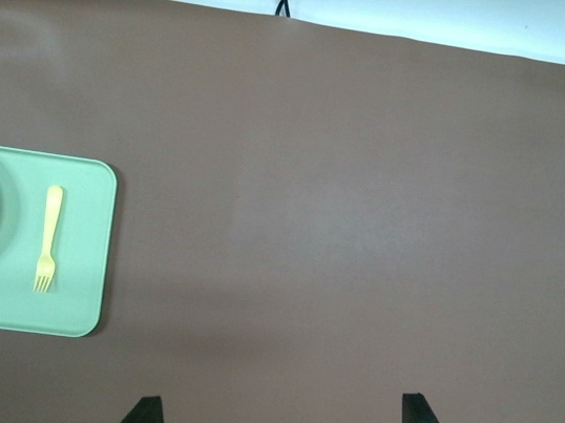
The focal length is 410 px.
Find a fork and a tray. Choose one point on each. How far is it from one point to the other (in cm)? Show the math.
Fork: at (45, 273), depth: about 59.9 cm
Tray: at (5, 303), depth: about 59.6 cm
Offset across the image: about 7.3 cm
Depth offset = 59.9 - 59.6 = 0.3 cm
Distance = sqrt(offset across the image^2 + depth offset^2) = sqrt(7.3^2 + 0.3^2) = 7.3 cm
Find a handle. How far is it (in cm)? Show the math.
Pixel: (54, 194)
Edge pixels: (46, 251), (56, 186)
Apparent size = sqrt((56 - 46)^2 + (251 - 186)^2) = 66 px
Real size: about 9.9 cm
Distance from the camera = focal length * real size / apparent size = 410 * 9.9 / 66 = 61.5 cm
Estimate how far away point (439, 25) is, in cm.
63.9
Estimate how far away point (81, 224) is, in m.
0.604
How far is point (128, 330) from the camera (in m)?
0.613
